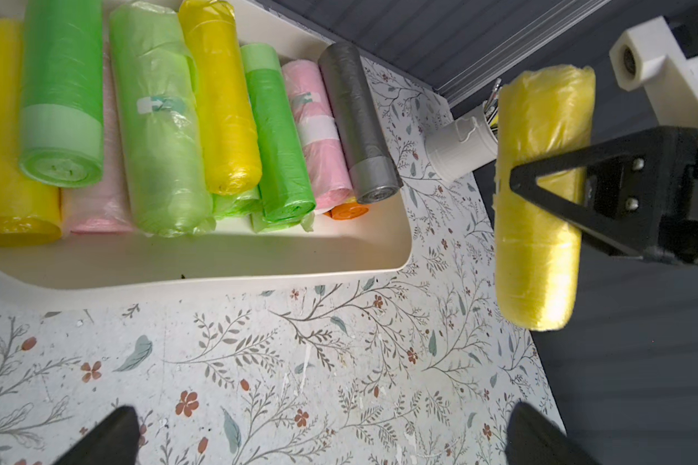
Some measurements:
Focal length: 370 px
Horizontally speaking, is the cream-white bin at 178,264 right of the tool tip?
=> no
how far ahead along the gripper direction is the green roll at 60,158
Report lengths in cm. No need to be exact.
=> around 13cm
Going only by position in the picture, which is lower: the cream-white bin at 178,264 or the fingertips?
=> the fingertips
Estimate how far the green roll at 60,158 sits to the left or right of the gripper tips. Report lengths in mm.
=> left by 141mm
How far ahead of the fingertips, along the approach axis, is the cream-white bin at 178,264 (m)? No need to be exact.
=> around 0.18m
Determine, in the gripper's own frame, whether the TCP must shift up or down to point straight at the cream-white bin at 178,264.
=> down
